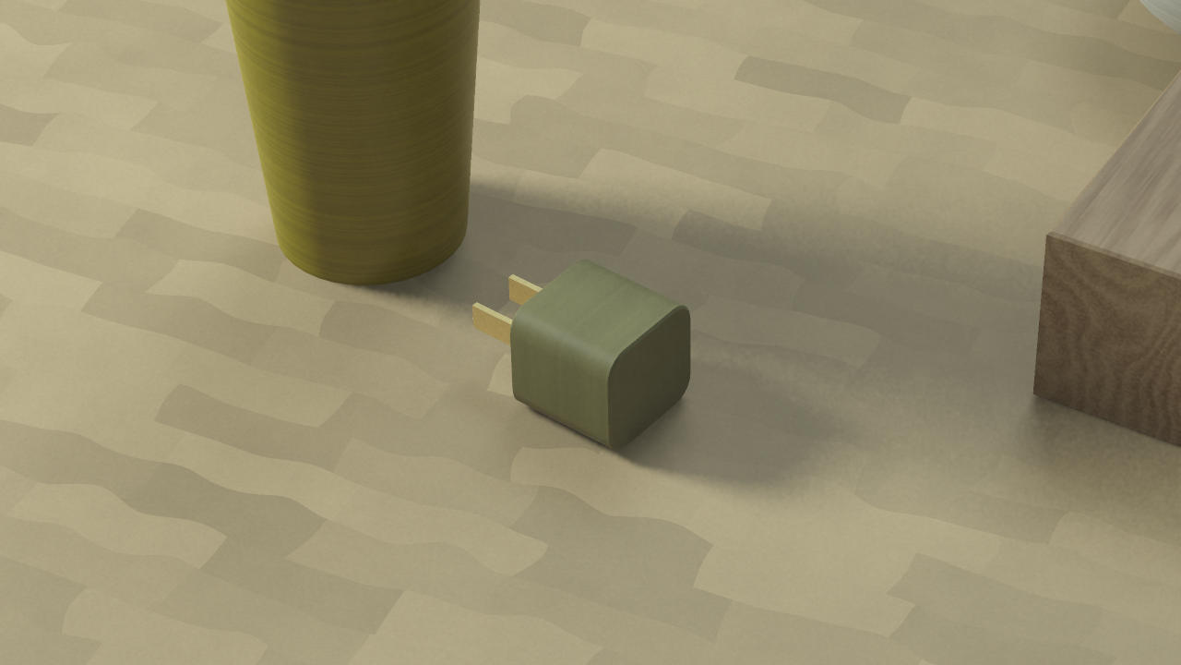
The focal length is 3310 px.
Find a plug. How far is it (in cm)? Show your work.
Position in the image: (594, 351)
Edge pixels: (517, 311), (683, 394)
Apparent span = sqrt((683 - 517)^2 + (394 - 311)^2) = 186 px
True span: about 4.3 cm
Depth = focal length * true span / apparent span = 3310 * 4.3 / 186 = 76.5 cm
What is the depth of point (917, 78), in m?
0.836
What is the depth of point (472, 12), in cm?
74.3
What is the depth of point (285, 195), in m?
0.765
